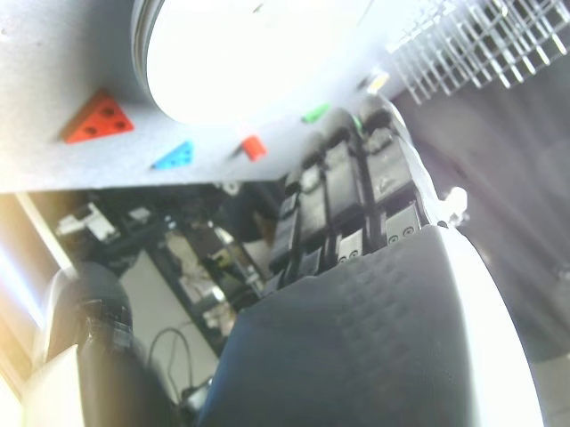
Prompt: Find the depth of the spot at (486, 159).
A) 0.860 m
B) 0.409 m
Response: A

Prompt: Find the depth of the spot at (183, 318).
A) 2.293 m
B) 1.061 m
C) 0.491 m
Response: A

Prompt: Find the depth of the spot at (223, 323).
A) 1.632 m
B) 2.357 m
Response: B

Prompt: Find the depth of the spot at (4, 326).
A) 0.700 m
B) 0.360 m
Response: B

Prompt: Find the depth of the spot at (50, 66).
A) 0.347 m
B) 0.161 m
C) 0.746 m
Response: B

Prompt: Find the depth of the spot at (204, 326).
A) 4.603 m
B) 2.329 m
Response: B

